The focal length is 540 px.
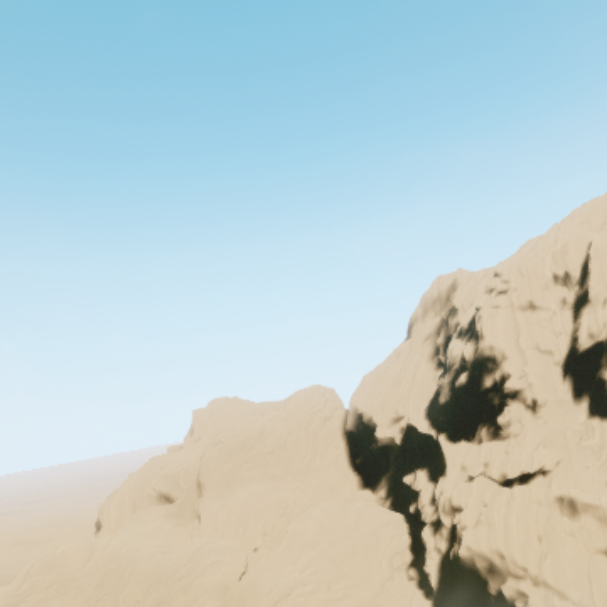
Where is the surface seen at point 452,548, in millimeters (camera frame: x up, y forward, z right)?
(-22086, 48484, 13494)

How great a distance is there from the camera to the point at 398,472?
2602 inches

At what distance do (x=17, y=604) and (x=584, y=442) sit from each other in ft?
188

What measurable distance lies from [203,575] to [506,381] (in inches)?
1396

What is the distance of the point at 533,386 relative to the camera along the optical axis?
159 ft

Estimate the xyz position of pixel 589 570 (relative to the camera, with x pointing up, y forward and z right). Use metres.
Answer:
(-21.31, 42.68, 22.81)

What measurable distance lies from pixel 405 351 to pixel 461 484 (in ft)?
85.3

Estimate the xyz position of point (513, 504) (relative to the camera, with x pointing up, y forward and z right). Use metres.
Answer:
(-17.12, 45.53, 17.87)

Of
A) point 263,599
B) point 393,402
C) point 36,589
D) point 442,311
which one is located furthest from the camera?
point 442,311

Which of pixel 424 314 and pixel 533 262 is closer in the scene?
pixel 533 262

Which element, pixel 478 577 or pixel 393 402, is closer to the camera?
pixel 478 577

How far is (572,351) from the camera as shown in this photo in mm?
49027

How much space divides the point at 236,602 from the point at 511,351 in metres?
36.1

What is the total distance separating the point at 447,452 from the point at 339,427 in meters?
25.1

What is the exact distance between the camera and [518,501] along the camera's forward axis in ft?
150

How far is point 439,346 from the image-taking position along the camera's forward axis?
6673cm

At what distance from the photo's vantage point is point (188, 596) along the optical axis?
5348 cm

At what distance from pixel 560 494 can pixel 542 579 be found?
6671 millimetres

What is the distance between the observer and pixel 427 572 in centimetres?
5184

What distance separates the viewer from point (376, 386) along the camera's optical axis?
237 feet

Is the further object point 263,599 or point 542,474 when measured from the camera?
point 263,599

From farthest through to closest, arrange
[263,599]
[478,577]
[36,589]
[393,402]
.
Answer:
[393,402] > [36,589] > [263,599] > [478,577]

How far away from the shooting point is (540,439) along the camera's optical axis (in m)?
48.2
